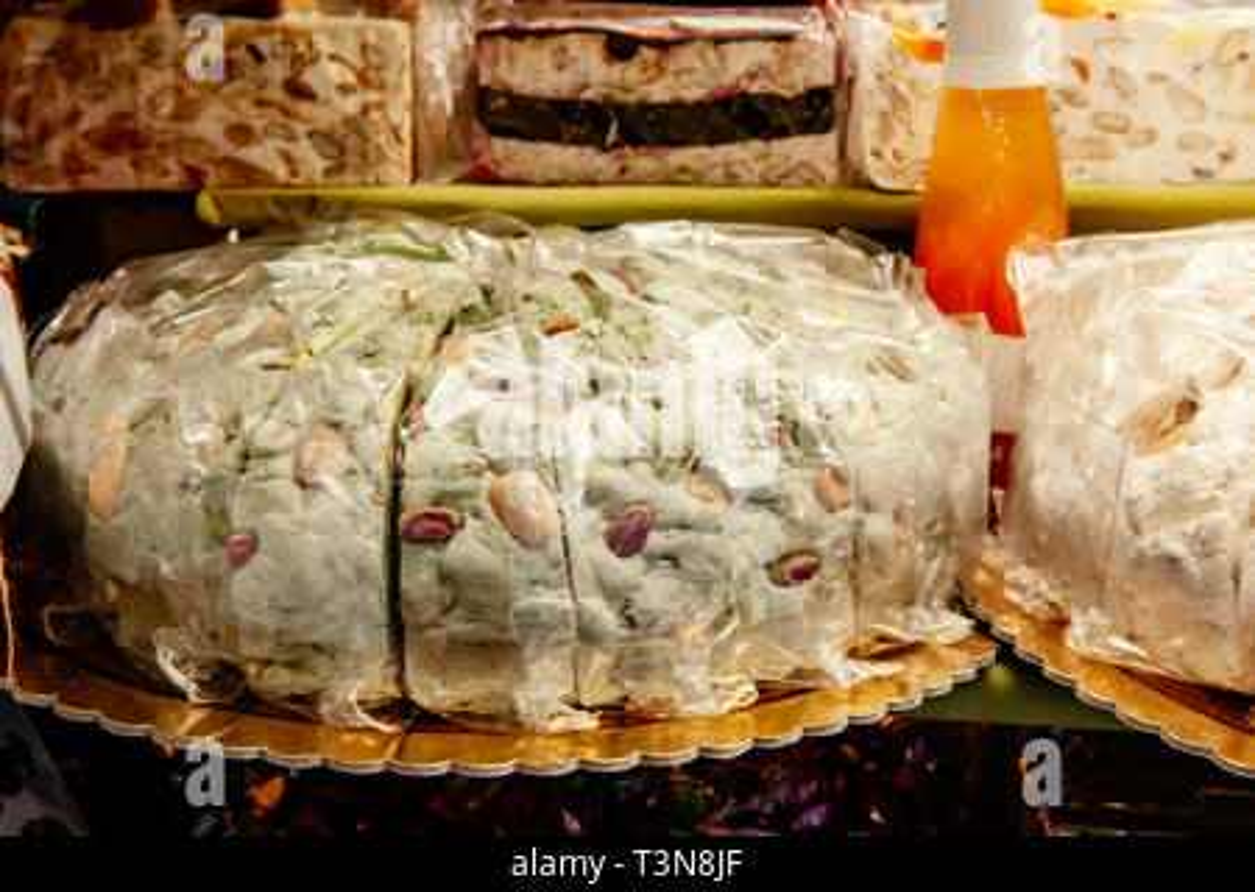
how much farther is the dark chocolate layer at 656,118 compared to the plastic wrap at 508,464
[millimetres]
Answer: around 169mm
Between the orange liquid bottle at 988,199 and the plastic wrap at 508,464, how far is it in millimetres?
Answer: around 213mm
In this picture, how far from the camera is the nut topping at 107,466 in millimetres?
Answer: around 555mm
